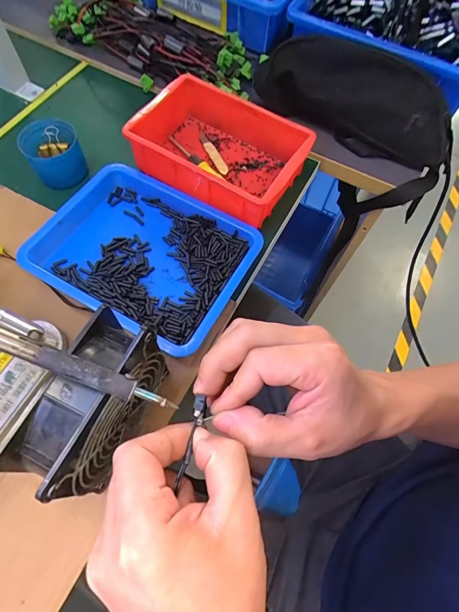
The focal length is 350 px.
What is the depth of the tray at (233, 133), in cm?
44.2
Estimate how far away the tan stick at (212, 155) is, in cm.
47.6
